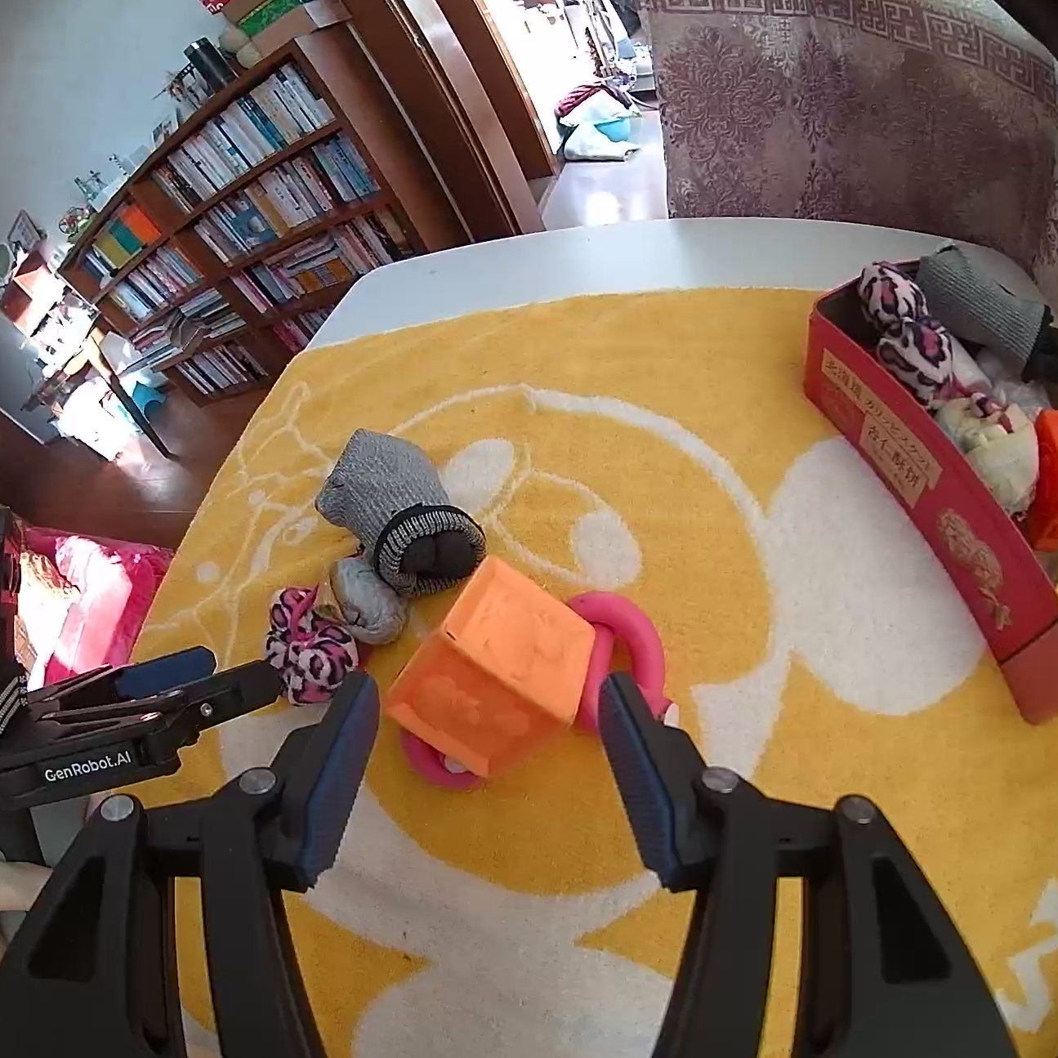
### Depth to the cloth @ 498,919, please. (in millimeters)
Maybe 172 mm.

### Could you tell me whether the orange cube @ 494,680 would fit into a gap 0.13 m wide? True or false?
True

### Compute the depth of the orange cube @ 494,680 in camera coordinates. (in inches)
About 6.2 in from the camera.

